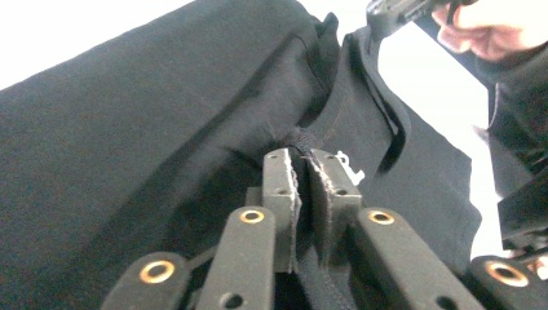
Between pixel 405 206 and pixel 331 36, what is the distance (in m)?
0.165

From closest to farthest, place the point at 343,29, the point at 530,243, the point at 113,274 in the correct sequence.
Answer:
the point at 113,274 → the point at 343,29 → the point at 530,243

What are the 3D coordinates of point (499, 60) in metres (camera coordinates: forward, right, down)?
(0.279, 0.226, -0.096)

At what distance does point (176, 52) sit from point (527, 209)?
21.93 inches

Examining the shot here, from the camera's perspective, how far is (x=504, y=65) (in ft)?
0.920

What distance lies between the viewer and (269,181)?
8.7cm

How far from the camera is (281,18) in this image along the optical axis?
0.269 meters

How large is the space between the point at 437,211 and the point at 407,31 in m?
0.304

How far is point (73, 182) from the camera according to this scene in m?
0.130

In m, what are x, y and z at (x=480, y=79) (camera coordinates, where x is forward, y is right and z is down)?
(0.485, 0.359, -0.132)

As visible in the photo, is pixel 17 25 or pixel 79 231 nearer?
pixel 79 231

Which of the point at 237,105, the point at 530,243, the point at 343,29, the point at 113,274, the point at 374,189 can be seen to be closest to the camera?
the point at 113,274

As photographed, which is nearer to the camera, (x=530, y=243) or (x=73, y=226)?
(x=73, y=226)

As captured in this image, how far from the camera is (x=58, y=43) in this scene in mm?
159

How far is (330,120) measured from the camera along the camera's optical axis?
19.7cm

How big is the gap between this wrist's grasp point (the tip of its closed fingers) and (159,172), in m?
0.080

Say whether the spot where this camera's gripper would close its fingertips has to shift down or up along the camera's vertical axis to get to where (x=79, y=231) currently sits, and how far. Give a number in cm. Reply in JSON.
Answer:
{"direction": "down", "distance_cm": 2.6}

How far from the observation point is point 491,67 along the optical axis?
11.48 inches

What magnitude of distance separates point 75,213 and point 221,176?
0.067 m

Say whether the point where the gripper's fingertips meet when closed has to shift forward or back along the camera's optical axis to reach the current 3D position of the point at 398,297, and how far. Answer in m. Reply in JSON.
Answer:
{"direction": "back", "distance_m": 0.066}

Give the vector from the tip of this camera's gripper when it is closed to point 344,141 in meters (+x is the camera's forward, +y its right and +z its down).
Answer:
(0.092, 0.042, -0.018)

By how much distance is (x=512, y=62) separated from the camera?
27.4cm

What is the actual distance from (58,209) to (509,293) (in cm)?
15.5

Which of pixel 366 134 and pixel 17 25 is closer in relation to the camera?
pixel 17 25

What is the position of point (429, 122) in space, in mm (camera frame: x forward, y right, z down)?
(329, 183, -39)

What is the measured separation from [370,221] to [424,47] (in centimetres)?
45.8

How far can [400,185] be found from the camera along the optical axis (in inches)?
9.39
